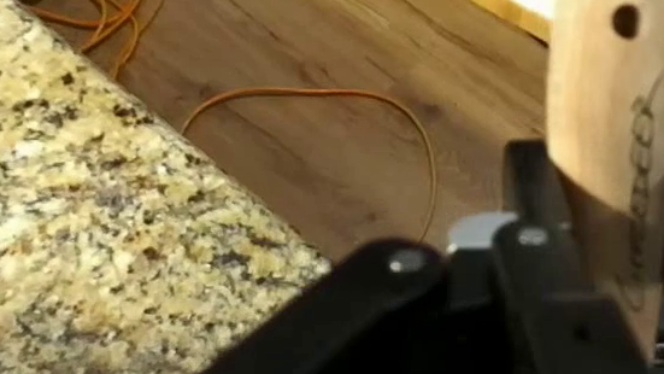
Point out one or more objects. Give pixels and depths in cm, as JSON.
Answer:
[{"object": "handle", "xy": [610, 47], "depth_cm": 14.0}]

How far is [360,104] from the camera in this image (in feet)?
5.00

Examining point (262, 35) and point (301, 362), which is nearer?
point (301, 362)

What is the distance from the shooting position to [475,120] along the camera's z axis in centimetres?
149.9

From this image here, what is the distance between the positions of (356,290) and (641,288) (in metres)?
0.06

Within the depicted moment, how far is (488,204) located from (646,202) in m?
1.28

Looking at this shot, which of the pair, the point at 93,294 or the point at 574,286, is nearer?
the point at 574,286

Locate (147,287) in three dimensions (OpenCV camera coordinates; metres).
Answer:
(-0.080, 0.044, 0.412)

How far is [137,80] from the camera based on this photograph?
5.116 feet

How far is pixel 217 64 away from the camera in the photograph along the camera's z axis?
1571 mm

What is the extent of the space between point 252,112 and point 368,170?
0.741ft

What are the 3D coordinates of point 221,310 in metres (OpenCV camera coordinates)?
(-0.047, 0.054, 0.404)

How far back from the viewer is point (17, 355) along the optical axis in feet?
1.30

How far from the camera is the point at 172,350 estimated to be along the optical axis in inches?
15.59

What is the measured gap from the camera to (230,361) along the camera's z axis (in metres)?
0.10

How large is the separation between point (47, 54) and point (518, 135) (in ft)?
3.61

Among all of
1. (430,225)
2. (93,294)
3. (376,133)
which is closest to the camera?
(93,294)

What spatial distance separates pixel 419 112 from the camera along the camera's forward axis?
1.51 meters
